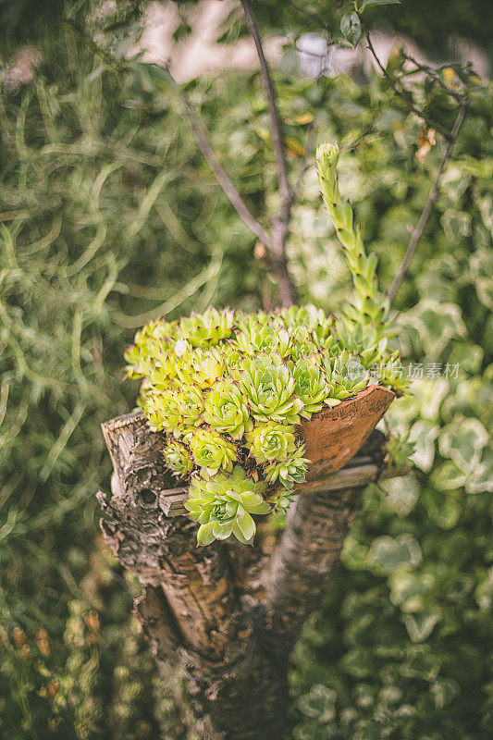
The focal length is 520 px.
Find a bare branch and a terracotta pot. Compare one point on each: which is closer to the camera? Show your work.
Bare branch: pixel (427, 204), depth: about 54.5 cm
Terracotta pot: pixel (342, 430), depth: about 36.7 cm
Compare the depths: 36.7 < 54.5
Closer: terracotta pot
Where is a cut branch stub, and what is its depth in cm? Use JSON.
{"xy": [166, 544], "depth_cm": 41.4}
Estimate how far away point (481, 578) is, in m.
0.716
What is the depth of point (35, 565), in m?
0.749
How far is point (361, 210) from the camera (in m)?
0.723
